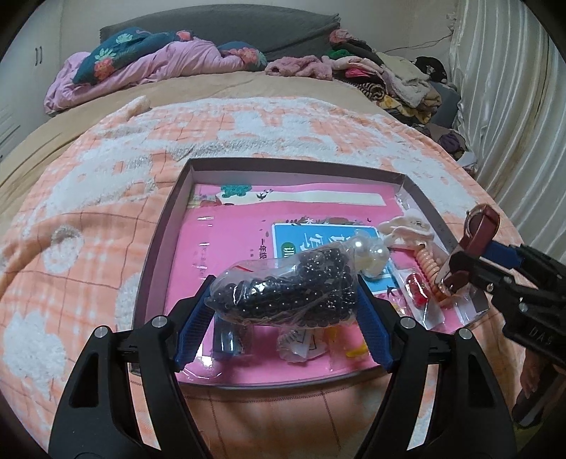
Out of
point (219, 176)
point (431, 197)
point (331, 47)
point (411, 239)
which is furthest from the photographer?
point (331, 47)

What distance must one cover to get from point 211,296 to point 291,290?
3.5 centimetres

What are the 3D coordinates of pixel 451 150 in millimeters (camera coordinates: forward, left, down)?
(1072, -1142, -500)

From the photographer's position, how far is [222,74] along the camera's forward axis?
37.99 inches

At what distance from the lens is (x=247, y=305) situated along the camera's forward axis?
8.4cm

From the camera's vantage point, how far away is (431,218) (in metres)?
0.238

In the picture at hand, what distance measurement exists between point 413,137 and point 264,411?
0.731 metres

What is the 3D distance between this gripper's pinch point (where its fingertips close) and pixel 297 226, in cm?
9.8

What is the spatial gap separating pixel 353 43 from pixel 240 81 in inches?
49.22

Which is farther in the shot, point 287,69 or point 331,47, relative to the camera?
point 331,47

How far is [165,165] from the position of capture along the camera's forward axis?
0.273 metres

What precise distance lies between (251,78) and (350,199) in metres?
0.948

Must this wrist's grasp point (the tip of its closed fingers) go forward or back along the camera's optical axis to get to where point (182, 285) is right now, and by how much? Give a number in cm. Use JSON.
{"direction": "forward", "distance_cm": 3.3}

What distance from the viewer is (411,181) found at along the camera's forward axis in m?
0.273

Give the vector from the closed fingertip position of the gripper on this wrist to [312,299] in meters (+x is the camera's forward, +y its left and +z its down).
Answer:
(-0.039, -0.014, -0.002)

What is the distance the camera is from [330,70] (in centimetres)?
109.0

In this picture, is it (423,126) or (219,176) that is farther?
(423,126)

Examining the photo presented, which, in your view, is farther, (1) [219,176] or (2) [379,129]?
(2) [379,129]

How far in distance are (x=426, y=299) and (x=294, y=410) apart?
5.74 inches

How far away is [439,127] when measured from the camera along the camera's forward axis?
1184 mm

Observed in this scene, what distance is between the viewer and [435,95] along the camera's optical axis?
1176 millimetres

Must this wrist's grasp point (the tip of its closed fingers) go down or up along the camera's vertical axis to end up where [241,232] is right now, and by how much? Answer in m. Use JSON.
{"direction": "up", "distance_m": 0.027}

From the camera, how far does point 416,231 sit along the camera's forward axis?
0.666ft

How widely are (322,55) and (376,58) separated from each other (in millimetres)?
480

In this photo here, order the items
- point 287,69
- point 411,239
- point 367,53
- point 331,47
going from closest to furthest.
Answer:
point 411,239 < point 287,69 < point 367,53 < point 331,47

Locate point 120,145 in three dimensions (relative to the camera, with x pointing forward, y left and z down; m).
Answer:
(0.313, 0.310, -0.151)

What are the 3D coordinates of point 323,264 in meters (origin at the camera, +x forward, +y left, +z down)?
(0.102, -0.020, 0.019)
